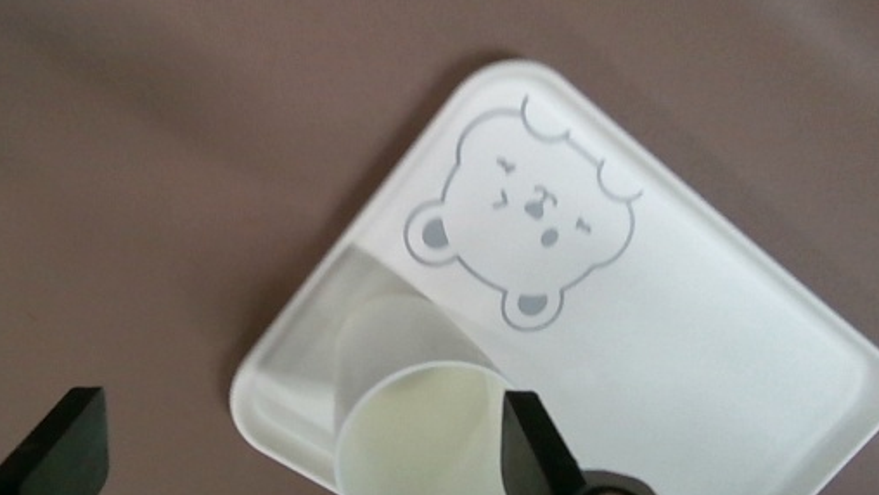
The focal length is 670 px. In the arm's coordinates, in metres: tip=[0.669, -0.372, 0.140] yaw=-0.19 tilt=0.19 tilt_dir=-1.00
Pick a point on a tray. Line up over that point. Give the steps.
Tray: at (722, 340)
Where the gripper would land: (280, 239)
Error right in the picture ≈ 0.224 m
Error up in the picture ≈ -0.068 m
Picture right, in the arm's axes = (cos(yaw), sin(yaw)) = (cos(-0.19), sin(-0.19)) = (0.982, -0.189)
Picture up, in the arm's axes = (-sin(yaw), cos(yaw)) = (0.189, 0.982)
Move = error right × picture right + error up × picture up = 0.224 × (0.982, -0.189) + (-0.068) × (0.189, 0.982) = (0.207, -0.109) m
Target = tip + move = (0.669, -0.372) + (0.207, -0.109) = (0.876, -0.481) m
Distance to move = √(0.207² + (-0.109)²) = 0.234 m
Lined up before moving (within 0.02 m)? 0.234 ≥ 0.02, so no
